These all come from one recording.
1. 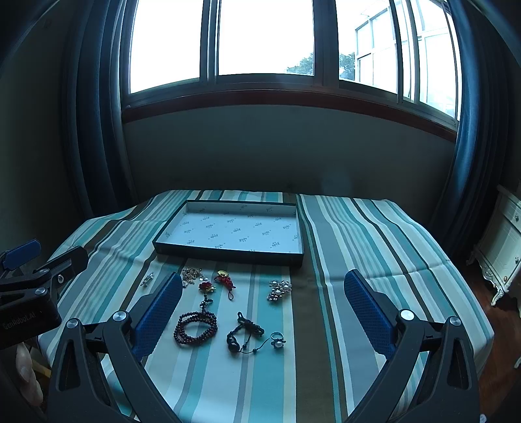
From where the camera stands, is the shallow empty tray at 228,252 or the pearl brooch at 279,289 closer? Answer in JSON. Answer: {"result": "pearl brooch"}
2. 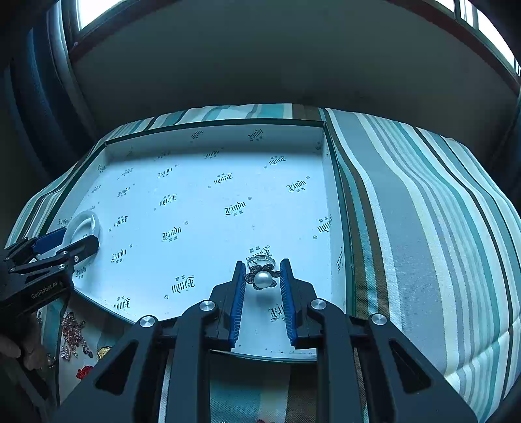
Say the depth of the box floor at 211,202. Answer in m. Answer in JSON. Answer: {"result_m": 0.176}
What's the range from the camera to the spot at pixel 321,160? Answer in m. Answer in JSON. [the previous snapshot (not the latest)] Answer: {"result_m": 0.896}
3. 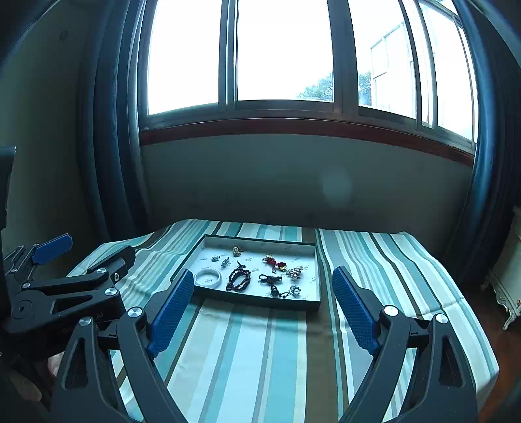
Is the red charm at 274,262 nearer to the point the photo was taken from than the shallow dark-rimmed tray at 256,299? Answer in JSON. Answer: {"result": false}
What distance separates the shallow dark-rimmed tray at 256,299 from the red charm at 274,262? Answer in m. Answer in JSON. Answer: {"result_m": 0.143}
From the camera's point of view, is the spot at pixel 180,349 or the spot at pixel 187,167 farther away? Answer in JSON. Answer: {"result": "spot at pixel 187,167"}
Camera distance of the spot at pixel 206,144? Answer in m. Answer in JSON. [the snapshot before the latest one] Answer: {"result_m": 0.226}
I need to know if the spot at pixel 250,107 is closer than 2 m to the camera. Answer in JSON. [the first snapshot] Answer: {"result": true}
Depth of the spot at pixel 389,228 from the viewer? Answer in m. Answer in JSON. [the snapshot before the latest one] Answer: {"result_m": 0.149}
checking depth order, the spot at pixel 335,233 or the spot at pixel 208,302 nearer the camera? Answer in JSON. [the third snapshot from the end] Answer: {"result": "spot at pixel 208,302"}
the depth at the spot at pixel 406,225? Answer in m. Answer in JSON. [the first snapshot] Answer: {"result_m": 0.525}
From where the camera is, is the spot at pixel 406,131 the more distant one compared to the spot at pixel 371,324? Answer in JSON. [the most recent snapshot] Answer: {"result": true}
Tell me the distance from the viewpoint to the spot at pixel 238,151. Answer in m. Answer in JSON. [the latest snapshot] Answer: {"result_m": 0.865}
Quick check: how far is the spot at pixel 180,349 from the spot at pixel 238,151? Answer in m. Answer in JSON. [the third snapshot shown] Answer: {"result_m": 0.796}
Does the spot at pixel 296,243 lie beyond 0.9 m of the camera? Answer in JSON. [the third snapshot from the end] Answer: {"result": false}
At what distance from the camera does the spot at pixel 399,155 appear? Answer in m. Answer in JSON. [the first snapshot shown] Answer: {"result_m": 0.843}
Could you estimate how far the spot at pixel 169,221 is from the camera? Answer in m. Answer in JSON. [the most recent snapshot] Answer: {"result_m": 1.079}
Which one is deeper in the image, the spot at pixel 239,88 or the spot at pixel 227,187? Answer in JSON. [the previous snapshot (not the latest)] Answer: {"result": "spot at pixel 239,88"}
